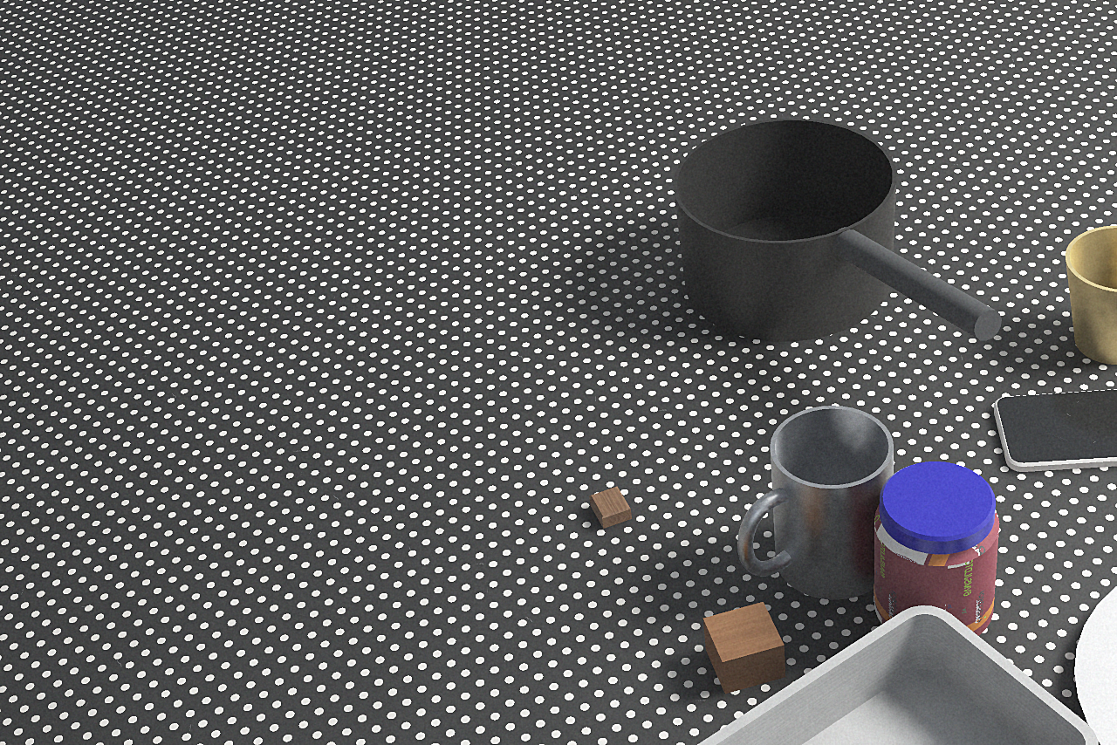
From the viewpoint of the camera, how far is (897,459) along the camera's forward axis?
1.205 metres

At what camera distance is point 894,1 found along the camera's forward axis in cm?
170.0

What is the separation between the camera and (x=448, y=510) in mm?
1217

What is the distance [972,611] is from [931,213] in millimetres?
469

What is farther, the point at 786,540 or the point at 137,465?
the point at 137,465

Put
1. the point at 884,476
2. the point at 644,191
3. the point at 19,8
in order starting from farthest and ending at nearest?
the point at 19,8, the point at 644,191, the point at 884,476

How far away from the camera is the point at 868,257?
122.4 cm

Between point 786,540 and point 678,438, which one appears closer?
point 786,540

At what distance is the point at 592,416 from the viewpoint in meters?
1.276

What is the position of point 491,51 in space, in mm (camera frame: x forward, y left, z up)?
(1716, 67, 321)

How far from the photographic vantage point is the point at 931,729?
102.2 centimetres

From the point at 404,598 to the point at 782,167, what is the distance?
0.497 meters

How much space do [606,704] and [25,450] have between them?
528mm

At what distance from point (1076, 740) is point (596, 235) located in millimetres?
644

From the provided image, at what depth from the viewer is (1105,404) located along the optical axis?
1211 millimetres

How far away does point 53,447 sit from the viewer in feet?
4.335

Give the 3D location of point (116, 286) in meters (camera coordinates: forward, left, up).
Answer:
(1.477, 0.379, 0.074)
